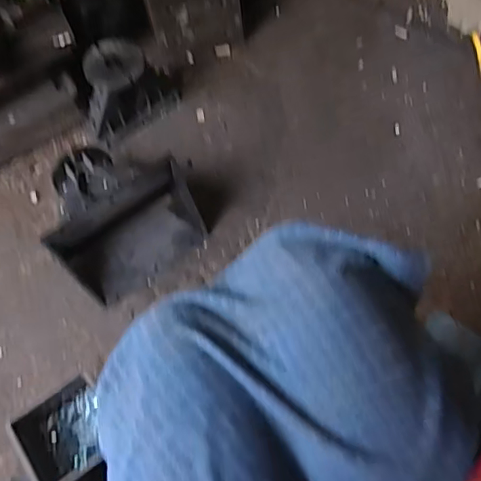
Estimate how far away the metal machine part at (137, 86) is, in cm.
105.2
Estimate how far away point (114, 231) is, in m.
0.837
